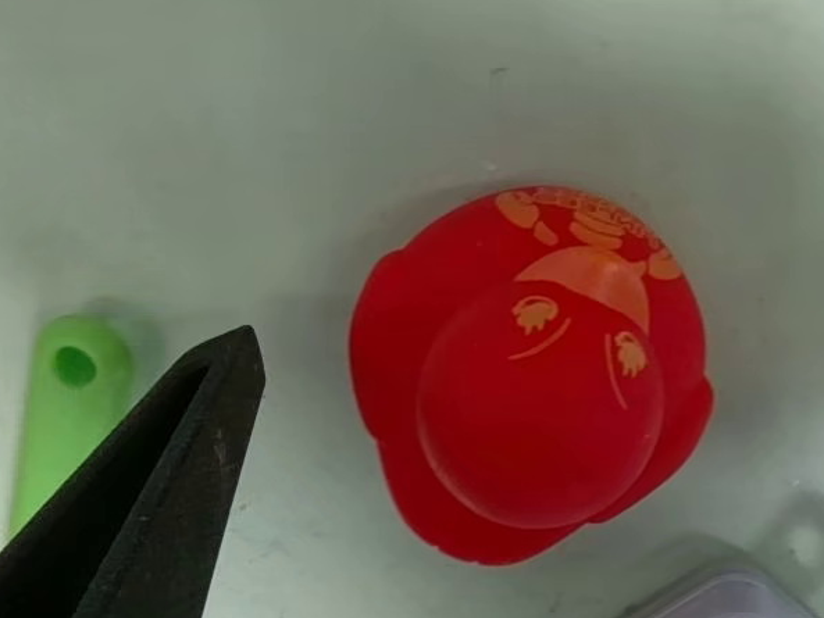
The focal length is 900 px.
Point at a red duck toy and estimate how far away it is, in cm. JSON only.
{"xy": [524, 333], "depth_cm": 9.0}
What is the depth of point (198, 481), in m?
0.098
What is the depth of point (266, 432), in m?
0.144
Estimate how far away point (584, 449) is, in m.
0.092
